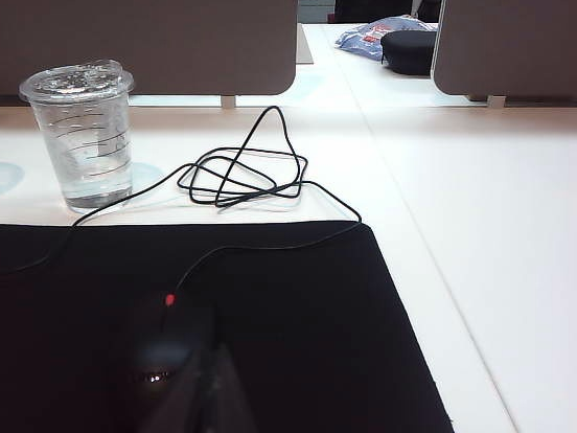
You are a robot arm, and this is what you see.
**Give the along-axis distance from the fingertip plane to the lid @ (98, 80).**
Roughly 13.6 inches.

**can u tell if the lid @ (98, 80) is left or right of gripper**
Left.

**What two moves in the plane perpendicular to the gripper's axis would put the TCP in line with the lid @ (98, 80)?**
5.5 inches left; 2.6 inches down.

